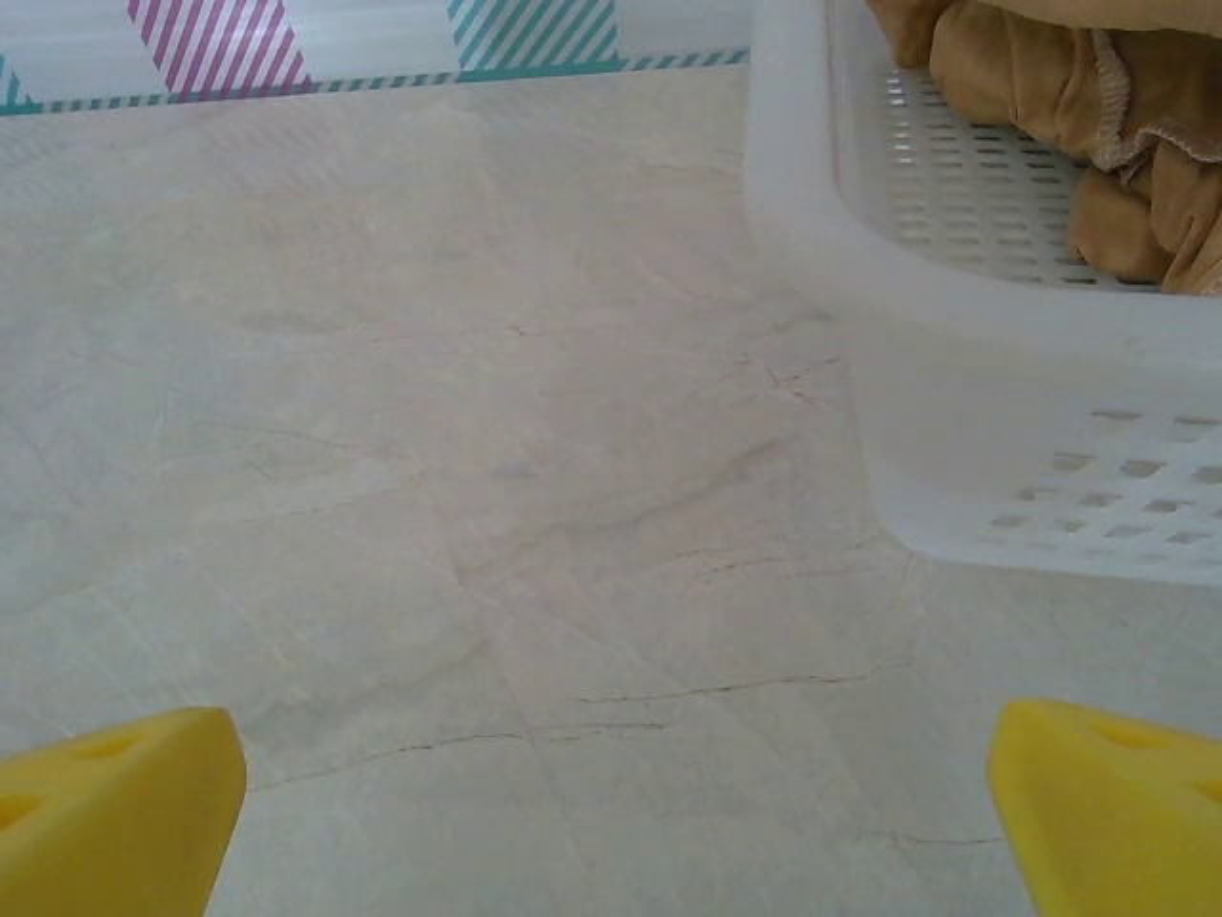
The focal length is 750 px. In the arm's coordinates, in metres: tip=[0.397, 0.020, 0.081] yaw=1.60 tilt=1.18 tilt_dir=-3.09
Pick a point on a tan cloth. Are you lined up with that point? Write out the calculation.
Tan cloth: at (1127, 100)
Spot straight below the gripper: (641, 878)
Offset right in the image: about 0.156 m
Offset up in the image: about 0.192 m
Image right, in the arm's axes = (cos(yaw), sin(yaw)) = (cos(1.60), sin(1.60)) = (-0.029, 1.000)
Image up, in the arm's axes = (-sin(yaw), cos(yaw)) = (-1.000, -0.029)
Move = offset right * image right + offset up * image up = 0.156 * (-0.029, 1.000) + 0.192 * (-1.000, -0.029) = (-0.197, 0.150) m
Target = tip + move = (0.397, 0.020) + (-0.197, 0.150) = (0.200, 0.170) m
Length of the move = sqrt((-0.197)^2 + 0.150^2) = 0.248 m
Lined up (within 0.02 m)? 0.248 >= 0.02, so no
